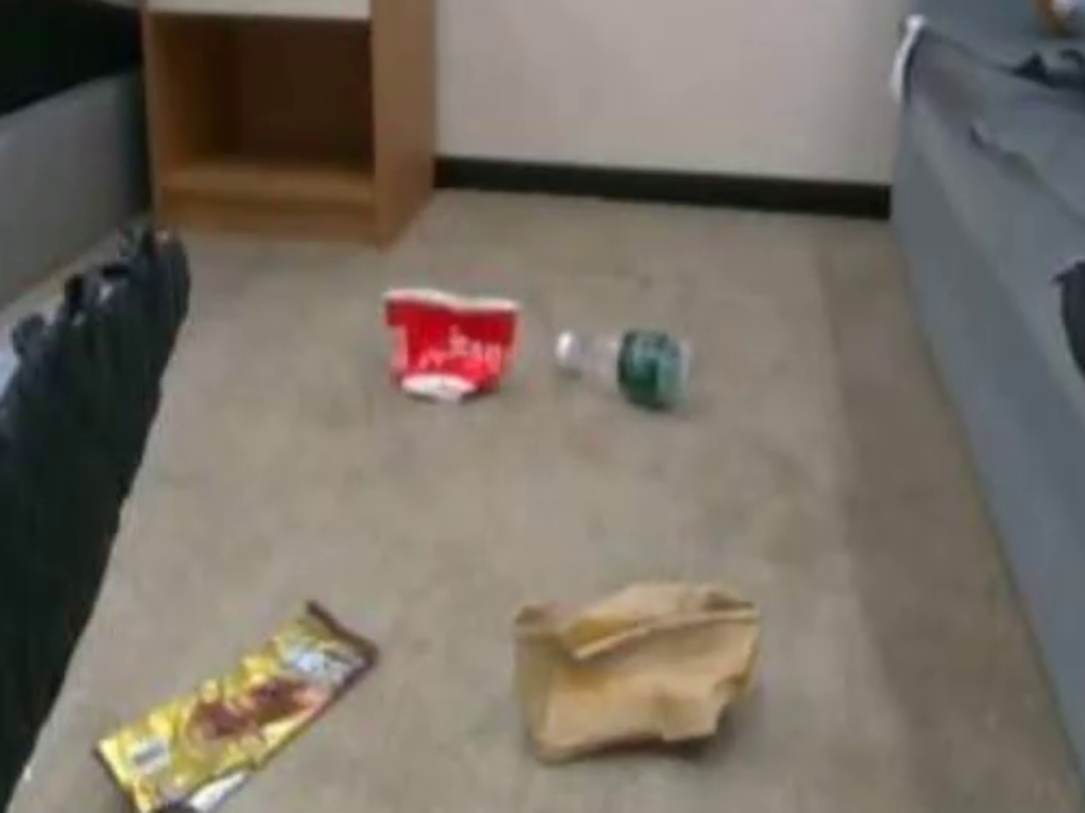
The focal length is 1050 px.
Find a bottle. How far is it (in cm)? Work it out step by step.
Location: (641, 363)
Opposite edges: (555, 345), (687, 378)
Size in the image = sqrt((687 - 555)^2 + (378 - 345)^2) = 136 px
Physical size ≈ 16.7 cm
Distance = focal length * physical size / size in the image = 1050 * 16.7 / 136 = 128.9 cm
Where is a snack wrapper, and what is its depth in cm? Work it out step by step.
Location: (203, 740)
Opposite edges: (127, 795), (365, 639)
Size in the image = sqrt((365 - 127)^2 + (795 - 639)^2) = 285 px
Physical size ≈ 20.1 cm
Distance = focal length * physical size / size in the image = 1050 * 20.1 / 285 = 74.1 cm
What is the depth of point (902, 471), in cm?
108.7
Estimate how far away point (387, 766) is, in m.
0.732
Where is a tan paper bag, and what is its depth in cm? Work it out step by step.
Location: (641, 665)
Opposite edges: (516, 685), (755, 649)
Size in the image = sqrt((755 - 516)^2 + (685 - 649)^2) = 242 px
Physical size ≈ 17.5 cm
Distance = focal length * physical size / size in the image = 1050 * 17.5 / 242 = 75.9 cm
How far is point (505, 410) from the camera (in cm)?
119.9
